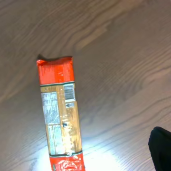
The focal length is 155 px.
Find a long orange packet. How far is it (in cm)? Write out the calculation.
Position in the image: (59, 113)
Opposite edges: (43, 115), (77, 111)
Apparent size = √((77 - 43)² + (115 - 111)²) = 34 px
Physical size ≈ 8.7 cm
Depth = focal length × physical size / apparent size = 155 × 8.7 / 34 = 39.7 cm
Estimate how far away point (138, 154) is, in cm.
41.6
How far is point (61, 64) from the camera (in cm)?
38.5
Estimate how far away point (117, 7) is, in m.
0.401
